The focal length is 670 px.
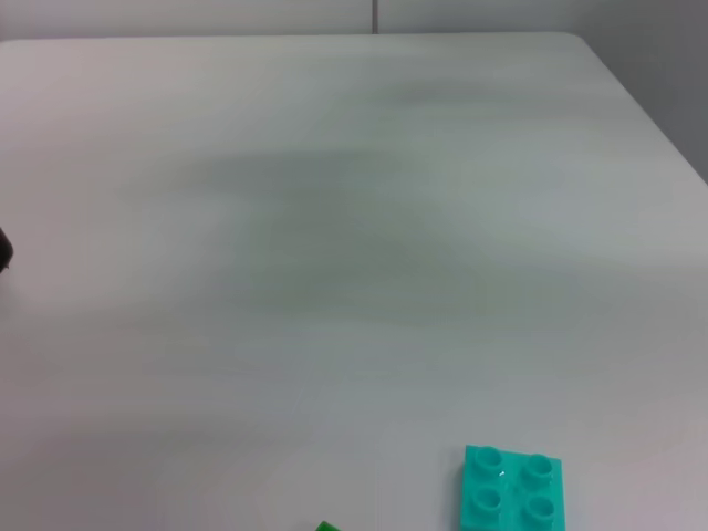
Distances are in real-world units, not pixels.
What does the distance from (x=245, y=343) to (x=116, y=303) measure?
0.071m

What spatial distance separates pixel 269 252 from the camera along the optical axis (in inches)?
13.81

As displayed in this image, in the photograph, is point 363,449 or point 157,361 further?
point 157,361

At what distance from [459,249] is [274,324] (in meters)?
0.107

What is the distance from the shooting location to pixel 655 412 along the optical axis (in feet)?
0.829

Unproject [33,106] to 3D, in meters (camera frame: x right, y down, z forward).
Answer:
(-0.247, -0.129, 0.536)

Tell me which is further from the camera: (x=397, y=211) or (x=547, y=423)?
(x=397, y=211)

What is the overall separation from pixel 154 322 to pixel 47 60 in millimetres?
439

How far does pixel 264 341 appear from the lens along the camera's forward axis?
0.959 ft

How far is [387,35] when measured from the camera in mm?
671

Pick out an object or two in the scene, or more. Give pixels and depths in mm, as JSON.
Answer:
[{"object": "studded teal plate", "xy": [511, 487], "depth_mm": 217}]

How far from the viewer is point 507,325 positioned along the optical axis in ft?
0.972

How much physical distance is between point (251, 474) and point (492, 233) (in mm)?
189

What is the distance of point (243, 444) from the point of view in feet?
0.808

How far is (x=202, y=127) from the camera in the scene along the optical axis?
491 mm

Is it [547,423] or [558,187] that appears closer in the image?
[547,423]

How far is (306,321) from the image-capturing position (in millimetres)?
303

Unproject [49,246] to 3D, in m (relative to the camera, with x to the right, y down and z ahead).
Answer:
(-0.159, -0.013, 0.363)
